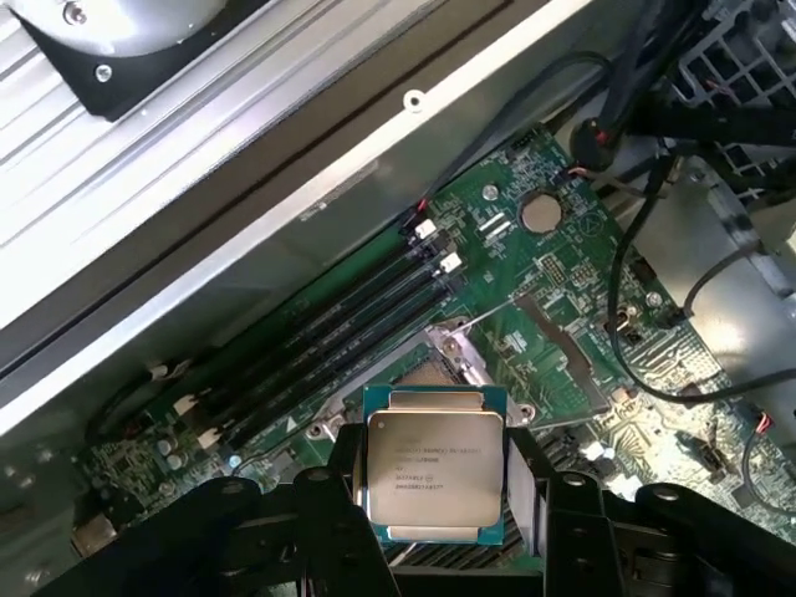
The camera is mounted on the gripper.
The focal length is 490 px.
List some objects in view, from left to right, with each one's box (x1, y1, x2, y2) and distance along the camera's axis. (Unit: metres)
green motherboard: [80, 131, 796, 541], 0.258 m
black cable: [85, 371, 153, 445], 0.229 m
black RAM slot: [201, 250, 427, 415], 0.257 m
black RAM slot: [213, 270, 434, 425], 0.259 m
black RAM slot: [229, 287, 448, 450], 0.259 m
metal CPU socket: [364, 386, 506, 544], 0.138 m
black cable: [545, 71, 612, 136], 0.269 m
black cable: [597, 0, 669, 132], 0.186 m
black cable: [670, 144, 796, 194], 0.203 m
black cable: [741, 430, 796, 517], 0.250 m
black cable: [747, 188, 796, 214], 0.203 m

